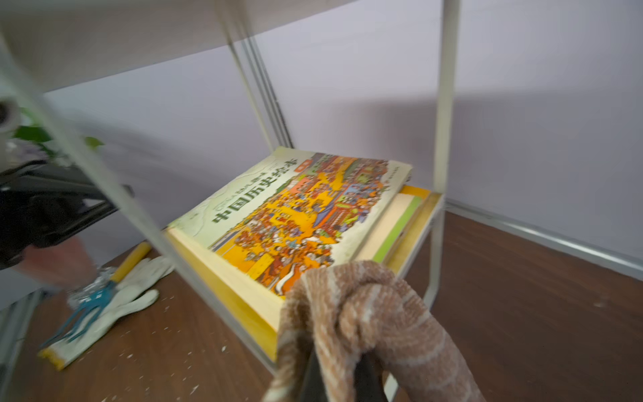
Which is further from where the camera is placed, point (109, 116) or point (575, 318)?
point (109, 116)

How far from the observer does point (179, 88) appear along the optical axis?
1.987 ft

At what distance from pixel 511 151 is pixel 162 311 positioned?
25.79 inches

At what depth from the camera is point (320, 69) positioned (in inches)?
20.74

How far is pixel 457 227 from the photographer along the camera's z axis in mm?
423

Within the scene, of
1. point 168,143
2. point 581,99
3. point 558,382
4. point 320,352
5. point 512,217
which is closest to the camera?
point 320,352

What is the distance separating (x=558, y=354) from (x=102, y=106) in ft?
2.973

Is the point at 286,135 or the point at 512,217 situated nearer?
the point at 512,217

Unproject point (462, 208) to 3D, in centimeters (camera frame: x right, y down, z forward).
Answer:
(27.2, 1.5, 44.2)

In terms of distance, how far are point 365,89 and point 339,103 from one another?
0.088 m

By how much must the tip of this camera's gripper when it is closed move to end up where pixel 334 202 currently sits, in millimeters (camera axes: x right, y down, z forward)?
(11, -48, 151)

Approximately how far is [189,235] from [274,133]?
590 millimetres

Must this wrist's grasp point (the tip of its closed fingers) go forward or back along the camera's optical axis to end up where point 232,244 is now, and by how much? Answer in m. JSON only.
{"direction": "forward", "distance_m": 0.139}

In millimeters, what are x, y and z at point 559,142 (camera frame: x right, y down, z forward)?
(315, -72, 300)

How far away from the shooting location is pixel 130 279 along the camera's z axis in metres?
0.514

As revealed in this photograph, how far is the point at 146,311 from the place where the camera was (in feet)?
1.430

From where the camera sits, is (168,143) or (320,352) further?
(168,143)

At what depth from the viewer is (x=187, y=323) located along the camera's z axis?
392 millimetres

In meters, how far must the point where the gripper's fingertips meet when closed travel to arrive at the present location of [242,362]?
0.303

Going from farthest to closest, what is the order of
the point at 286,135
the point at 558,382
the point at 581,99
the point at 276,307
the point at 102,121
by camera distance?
the point at 286,135 > the point at 102,121 > the point at 581,99 > the point at 558,382 > the point at 276,307

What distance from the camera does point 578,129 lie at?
0.281 meters

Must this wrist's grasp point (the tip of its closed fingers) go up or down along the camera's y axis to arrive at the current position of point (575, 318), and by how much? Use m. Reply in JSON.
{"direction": "down", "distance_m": 0.085}

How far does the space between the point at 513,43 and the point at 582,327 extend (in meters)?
0.333

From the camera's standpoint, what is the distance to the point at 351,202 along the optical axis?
0.240 meters

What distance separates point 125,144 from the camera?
1.896ft

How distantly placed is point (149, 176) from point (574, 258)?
36.37 inches

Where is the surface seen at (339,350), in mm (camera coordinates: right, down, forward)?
(4, 40, 64)
